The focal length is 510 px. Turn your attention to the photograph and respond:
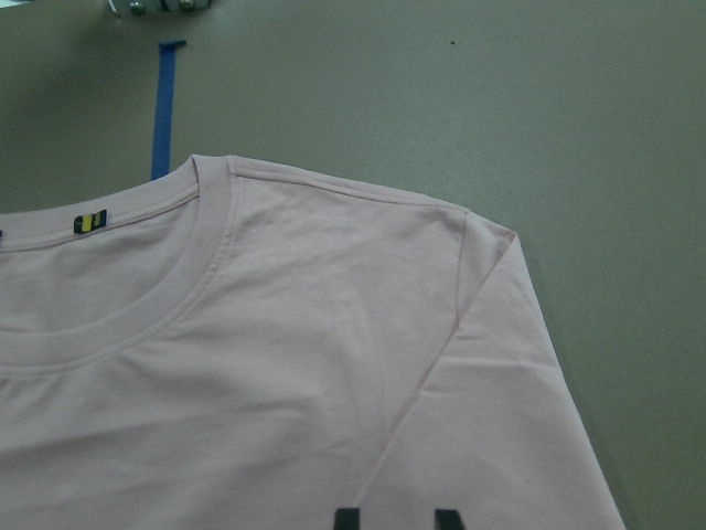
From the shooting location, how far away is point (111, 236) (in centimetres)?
26.5

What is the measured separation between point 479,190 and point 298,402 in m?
0.149

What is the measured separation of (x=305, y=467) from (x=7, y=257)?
0.185m

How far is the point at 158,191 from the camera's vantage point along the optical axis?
0.279 m

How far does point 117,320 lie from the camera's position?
0.244 m

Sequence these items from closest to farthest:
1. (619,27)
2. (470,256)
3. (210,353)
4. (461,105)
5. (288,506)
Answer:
(288,506)
(210,353)
(470,256)
(461,105)
(619,27)

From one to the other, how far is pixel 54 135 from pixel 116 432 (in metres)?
0.183

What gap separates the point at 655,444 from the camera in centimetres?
21.9

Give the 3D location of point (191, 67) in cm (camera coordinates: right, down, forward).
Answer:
(-10.4, -12.5, 32.5)

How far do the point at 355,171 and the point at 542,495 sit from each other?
0.601 ft

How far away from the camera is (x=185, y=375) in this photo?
0.761ft

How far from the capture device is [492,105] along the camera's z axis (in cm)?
31.1

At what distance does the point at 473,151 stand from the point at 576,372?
0.438 feet

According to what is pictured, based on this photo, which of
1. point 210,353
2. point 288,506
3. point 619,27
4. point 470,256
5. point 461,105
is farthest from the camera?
point 619,27

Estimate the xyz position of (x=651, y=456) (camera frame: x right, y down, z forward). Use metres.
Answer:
(0.126, 0.082, 0.216)

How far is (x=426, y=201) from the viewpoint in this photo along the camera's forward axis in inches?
10.74

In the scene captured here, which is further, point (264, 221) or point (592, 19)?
point (592, 19)

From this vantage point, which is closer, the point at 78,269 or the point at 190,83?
the point at 78,269

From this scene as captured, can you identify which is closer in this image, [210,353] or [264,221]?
[210,353]

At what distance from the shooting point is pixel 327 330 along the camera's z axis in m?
0.242

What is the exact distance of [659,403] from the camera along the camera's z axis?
0.227 m

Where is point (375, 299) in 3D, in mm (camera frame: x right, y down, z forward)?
(10, 18, 250)

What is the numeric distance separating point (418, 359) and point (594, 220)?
0.125m
